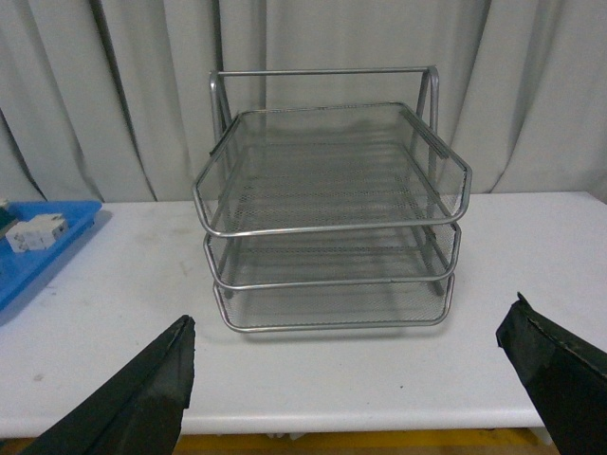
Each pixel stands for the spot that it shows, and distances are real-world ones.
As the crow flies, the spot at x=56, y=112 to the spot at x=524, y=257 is 79.0 centimeters.
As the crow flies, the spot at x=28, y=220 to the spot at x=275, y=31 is 55.8 centimeters.
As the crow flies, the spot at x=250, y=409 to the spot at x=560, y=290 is 43.3 centimeters.
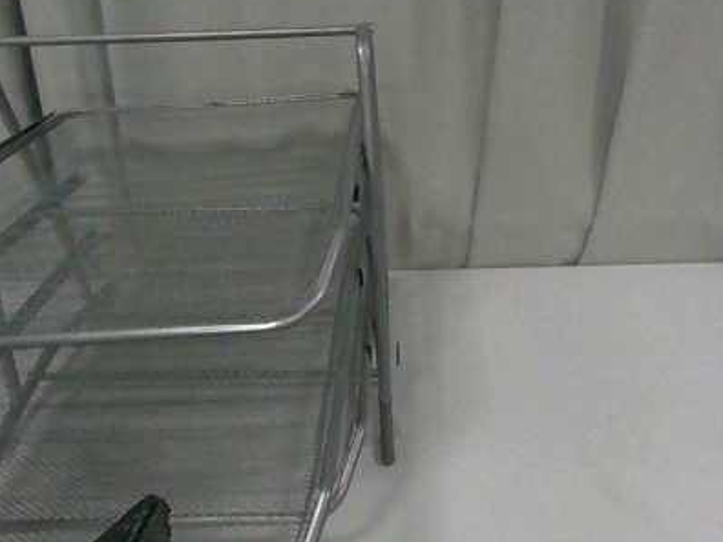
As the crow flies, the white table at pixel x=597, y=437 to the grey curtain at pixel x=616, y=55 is 33.8 centimeters.
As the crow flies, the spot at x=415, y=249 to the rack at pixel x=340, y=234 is 38.6 centimeters.
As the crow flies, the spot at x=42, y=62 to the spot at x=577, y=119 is 46.5 centimeters.
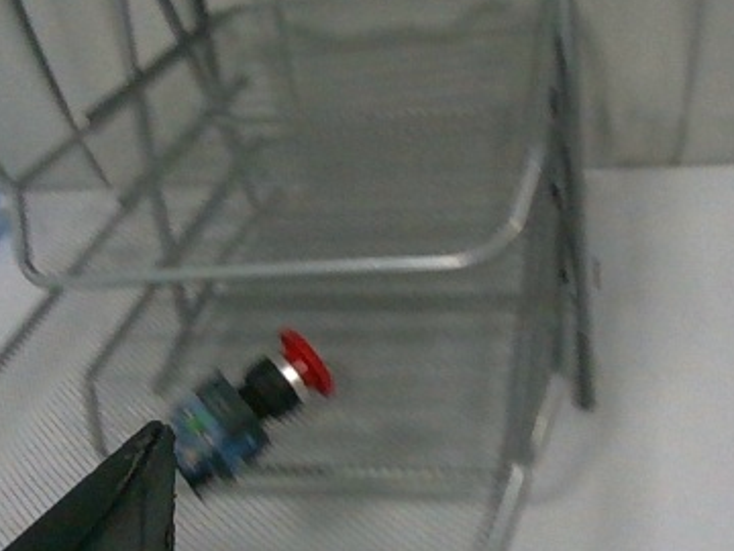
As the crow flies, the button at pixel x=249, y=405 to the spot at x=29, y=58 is 50.0 centimeters.
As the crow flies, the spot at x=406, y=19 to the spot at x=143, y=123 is 22.7 centimeters.
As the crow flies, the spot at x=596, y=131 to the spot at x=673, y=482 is 34.4 centimeters.
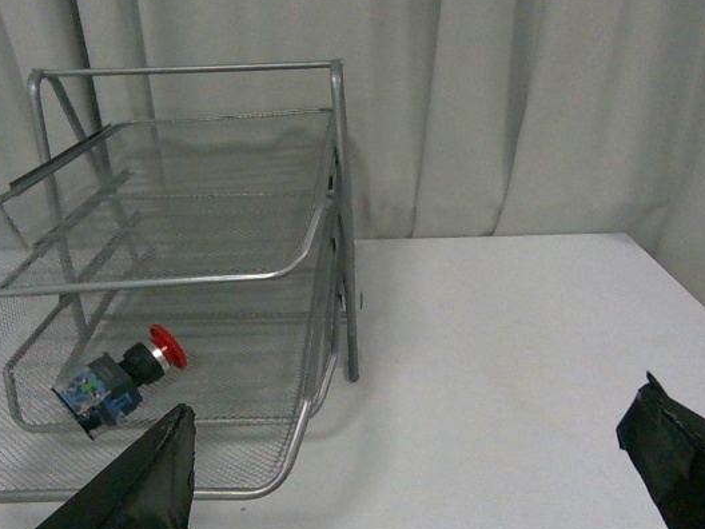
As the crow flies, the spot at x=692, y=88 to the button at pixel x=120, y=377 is 69.2 centimeters.
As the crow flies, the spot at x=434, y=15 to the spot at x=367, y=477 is 48.8 centimeters.
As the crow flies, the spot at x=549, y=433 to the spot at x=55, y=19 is 64.9 centimeters.
